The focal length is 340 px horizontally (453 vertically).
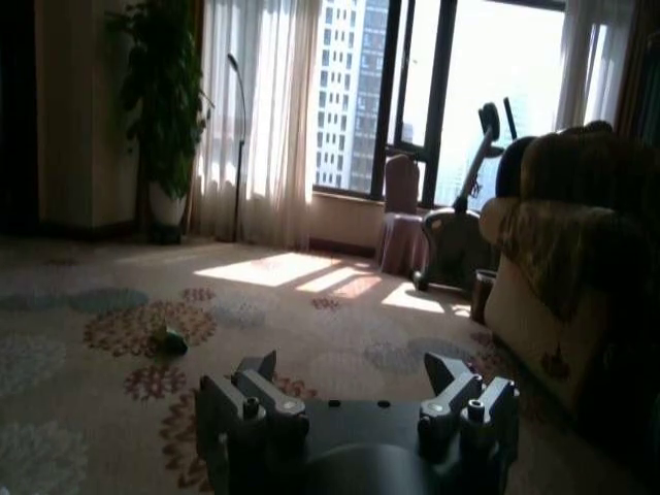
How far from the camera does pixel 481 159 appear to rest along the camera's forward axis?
2.902 metres

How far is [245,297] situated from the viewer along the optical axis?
2.171m

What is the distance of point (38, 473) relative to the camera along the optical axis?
847 mm

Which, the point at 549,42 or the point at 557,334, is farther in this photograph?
the point at 549,42

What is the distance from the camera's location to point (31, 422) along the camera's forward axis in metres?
0.997

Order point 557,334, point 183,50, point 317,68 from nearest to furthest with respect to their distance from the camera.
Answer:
point 557,334, point 183,50, point 317,68

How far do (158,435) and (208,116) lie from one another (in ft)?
8.938

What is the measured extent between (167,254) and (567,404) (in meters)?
2.834

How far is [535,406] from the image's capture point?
1454 millimetres

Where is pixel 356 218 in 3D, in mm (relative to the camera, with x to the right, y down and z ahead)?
(257, -290, 3840)

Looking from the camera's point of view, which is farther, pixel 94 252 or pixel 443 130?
pixel 443 130

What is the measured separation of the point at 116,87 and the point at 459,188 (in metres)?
3.569

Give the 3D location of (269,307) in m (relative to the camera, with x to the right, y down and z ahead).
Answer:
(-0.393, 0.257, 2.055)

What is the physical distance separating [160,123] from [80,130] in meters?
0.623

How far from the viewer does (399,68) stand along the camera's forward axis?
3786 millimetres

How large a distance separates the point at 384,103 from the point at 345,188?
84.3 cm

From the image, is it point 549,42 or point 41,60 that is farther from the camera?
point 549,42

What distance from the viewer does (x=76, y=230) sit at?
2.840m

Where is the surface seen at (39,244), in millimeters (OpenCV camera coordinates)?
(-2287, -41, 2592)

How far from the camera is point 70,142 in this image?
2758 mm

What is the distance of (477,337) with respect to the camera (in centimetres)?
208.4

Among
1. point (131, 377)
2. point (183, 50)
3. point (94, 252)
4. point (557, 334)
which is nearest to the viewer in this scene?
point (131, 377)

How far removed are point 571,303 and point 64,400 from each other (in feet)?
5.792
